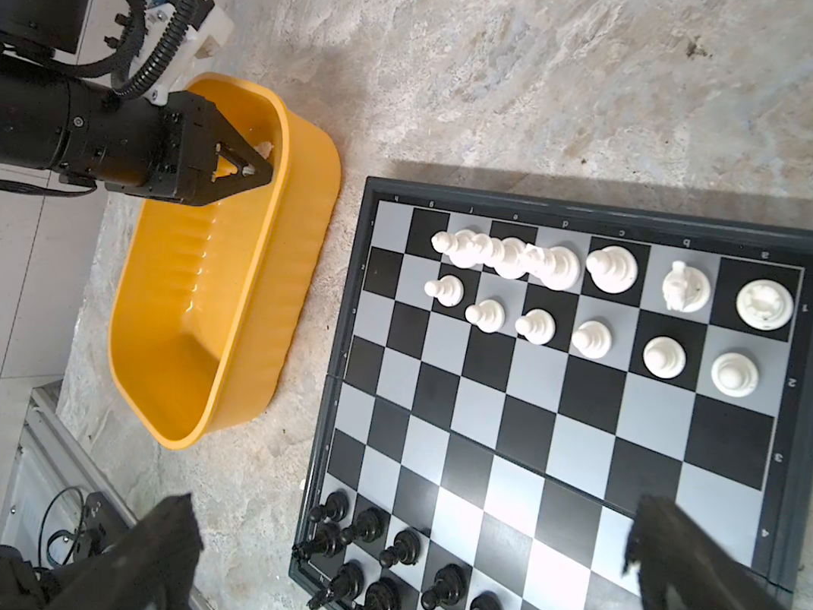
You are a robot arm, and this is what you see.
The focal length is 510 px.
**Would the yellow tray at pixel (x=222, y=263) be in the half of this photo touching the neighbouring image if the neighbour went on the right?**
no

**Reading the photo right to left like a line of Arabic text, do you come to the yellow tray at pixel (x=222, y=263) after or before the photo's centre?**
after

